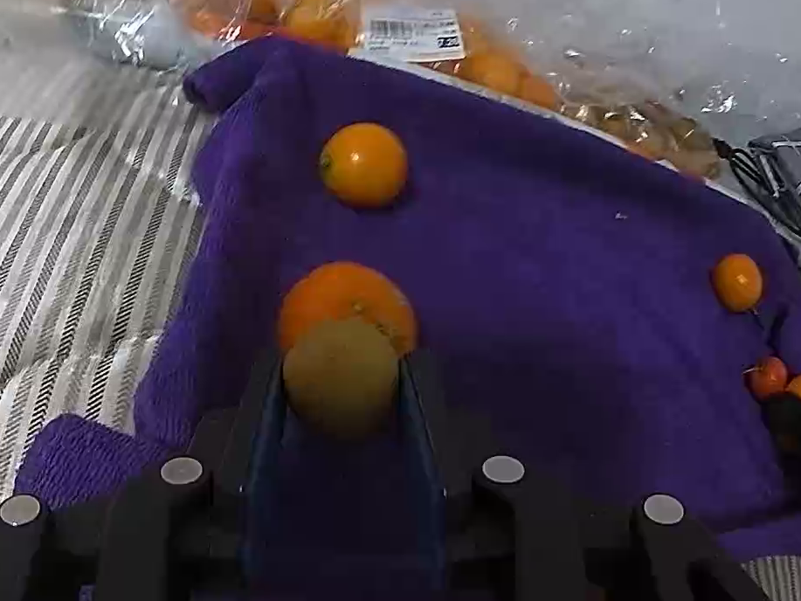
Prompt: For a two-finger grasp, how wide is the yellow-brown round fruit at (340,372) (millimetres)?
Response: 24 mm

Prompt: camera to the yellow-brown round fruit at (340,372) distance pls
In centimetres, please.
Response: 10.9 cm

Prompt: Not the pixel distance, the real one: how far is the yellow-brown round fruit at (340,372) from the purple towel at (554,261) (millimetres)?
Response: 156 mm

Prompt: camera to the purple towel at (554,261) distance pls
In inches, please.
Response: 9.1 in

